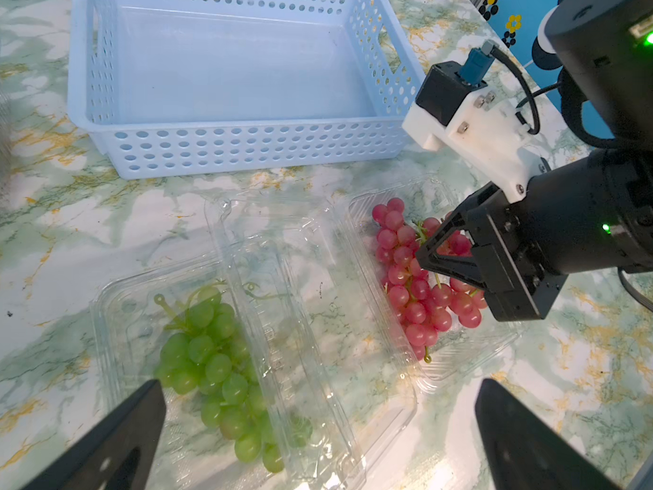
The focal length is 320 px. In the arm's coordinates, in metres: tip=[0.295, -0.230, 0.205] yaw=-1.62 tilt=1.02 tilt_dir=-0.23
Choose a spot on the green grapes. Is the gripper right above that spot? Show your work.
Green grapes: pixel (218, 357)
Spot straight below the gripper: (251, 404)
Gap right in the image: about -0.026 m
Gap up in the image: about 0.028 m
Image right, in the arm's axes = (cos(yaw), sin(yaw)) = (cos(-1.62), sin(-1.62)) = (-0.049, -0.999)
Image up, in the arm's axes = (-sin(yaw), cos(yaw)) = (0.999, -0.049)
Move = gap right * image right + gap up * image up = -0.026 * (-0.049, -0.999) + 0.028 * (0.999, -0.049) = (0.029, 0.025) m
Target = tip + move = (0.295, -0.230) + (0.029, 0.025) = (0.324, -0.205) m
Length of the move = sqrt(0.029^2 + 0.025^2) = 0.038 m
Lined up (within 0.02 m)? 0.038 >= 0.02, so no
